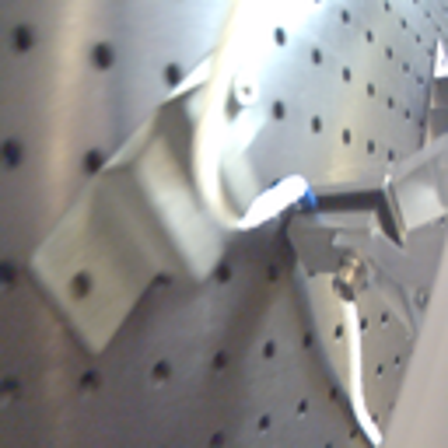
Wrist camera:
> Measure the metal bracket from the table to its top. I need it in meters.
about 0.028 m
